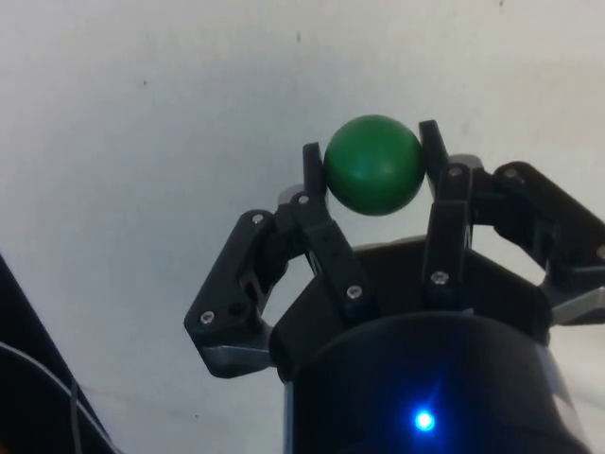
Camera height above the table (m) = 0.368
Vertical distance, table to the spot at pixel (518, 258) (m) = 0.000
